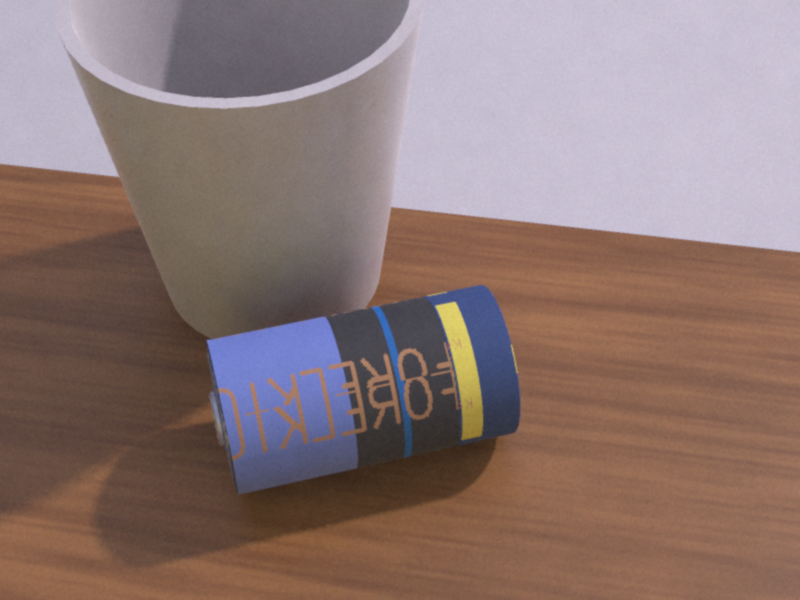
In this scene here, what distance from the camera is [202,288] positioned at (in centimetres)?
30.7

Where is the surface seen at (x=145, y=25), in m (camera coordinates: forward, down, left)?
(0.310, -0.062, 0.058)

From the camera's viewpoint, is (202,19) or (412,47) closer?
(412,47)

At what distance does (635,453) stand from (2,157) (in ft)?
0.623

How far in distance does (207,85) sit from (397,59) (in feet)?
0.247

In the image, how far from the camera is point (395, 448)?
0.930 ft

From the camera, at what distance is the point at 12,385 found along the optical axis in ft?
1.038

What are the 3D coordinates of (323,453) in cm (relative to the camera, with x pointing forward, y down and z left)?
(27.8, 3.1, 1.6)

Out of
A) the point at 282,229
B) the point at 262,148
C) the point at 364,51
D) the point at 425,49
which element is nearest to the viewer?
the point at 262,148

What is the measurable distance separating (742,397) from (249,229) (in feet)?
0.386

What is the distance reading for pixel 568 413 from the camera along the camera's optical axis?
0.308 m

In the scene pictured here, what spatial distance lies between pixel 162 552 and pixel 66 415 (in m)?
0.045

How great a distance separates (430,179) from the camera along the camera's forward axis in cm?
36.4

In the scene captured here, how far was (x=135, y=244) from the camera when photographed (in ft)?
1.140

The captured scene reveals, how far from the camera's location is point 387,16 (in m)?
0.301

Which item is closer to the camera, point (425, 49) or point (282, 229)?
point (282, 229)

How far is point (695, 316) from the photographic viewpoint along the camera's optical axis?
0.328 m
